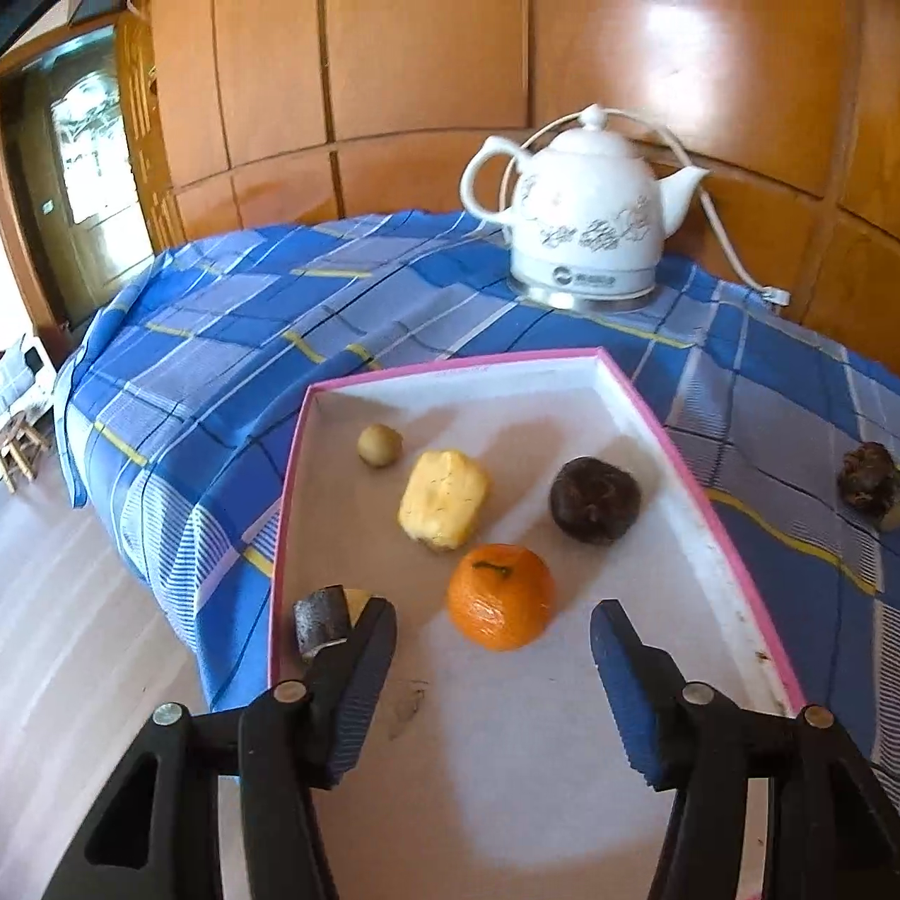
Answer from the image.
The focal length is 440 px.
Input: Please compute the straight-line distance between the pink-rimmed tray at column 684, row 554 and the yellow chunk at column 442, row 508. Reply in plain English.
Output: My estimate is 116 mm.
Input: Planning a pinch grasp on the dark round fruit at column 594, row 498: how wide is it? Reply in plain English.
Output: That'd be about 43 mm.
Input: With the gripper opened to 70 mm, will the mandarin at column 500, row 594 fit between the fingers? True or false?
Output: True
Input: Of the two, the dark round fruit at column 594, row 498 and the mandarin at column 500, row 594, which one is farther back? Reply in plain English.
Output: It would be the dark round fruit.
